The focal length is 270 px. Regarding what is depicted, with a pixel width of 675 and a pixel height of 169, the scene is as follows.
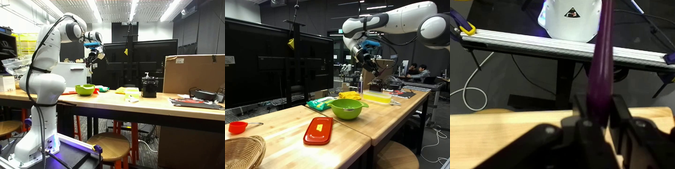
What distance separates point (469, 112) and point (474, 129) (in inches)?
41.06

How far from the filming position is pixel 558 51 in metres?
0.688

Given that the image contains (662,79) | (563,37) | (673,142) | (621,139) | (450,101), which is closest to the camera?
(673,142)

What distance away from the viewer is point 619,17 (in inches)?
29.47

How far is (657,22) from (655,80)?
85.4cm

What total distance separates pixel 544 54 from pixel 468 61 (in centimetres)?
98.4

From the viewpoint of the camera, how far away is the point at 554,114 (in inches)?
17.40

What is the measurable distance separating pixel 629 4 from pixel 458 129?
57.1 cm

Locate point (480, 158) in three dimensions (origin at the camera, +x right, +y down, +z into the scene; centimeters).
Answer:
(-12.7, 11.5, 40.6)

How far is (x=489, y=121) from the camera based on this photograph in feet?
1.416

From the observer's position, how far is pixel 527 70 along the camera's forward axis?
1523 millimetres

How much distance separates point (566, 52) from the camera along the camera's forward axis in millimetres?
686

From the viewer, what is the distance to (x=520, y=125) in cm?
43.1

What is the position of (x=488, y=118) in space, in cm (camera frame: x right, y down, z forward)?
(-12.2, 5.6, 43.4)

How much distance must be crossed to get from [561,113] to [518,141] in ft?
1.093

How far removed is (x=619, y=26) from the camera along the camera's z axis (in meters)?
0.737

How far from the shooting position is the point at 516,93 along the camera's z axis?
1455mm

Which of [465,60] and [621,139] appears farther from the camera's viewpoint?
[465,60]

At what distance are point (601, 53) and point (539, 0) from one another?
2.176 feet

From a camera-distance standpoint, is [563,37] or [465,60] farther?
[465,60]

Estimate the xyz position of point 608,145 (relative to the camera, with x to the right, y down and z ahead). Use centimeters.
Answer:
(1.8, 2.4, 10.4)

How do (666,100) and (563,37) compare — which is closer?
(563,37)

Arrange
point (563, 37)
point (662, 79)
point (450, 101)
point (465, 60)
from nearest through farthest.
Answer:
point (563, 37) → point (662, 79) → point (450, 101) → point (465, 60)
